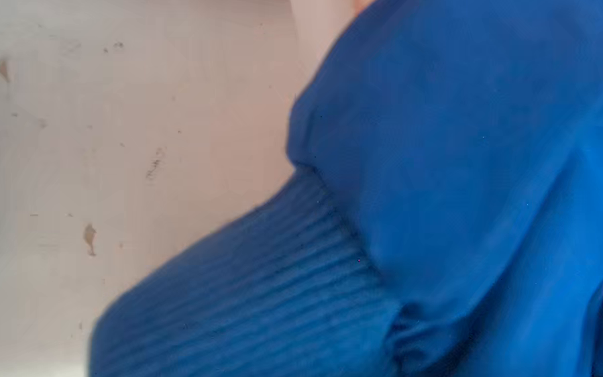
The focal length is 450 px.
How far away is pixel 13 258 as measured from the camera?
0.553ft

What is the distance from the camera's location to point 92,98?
0.183 m

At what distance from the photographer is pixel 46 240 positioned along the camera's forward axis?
6.77 inches

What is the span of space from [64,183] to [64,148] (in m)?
0.012

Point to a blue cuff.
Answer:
[252, 368]

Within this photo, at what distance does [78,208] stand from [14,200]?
0.020 metres

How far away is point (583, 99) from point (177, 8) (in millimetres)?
168

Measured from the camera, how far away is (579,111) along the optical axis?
0.220 feet

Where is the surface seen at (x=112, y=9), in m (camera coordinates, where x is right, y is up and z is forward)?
(-0.071, 0.063, 0.189)

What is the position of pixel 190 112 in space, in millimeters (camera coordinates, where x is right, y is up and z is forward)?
(-44, 28, 193)

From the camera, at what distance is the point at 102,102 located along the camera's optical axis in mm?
184

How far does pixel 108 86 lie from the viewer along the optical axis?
18.5cm

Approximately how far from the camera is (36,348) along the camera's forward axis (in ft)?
0.544

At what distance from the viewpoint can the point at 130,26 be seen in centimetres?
19.1

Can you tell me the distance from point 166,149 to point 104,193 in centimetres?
2.8
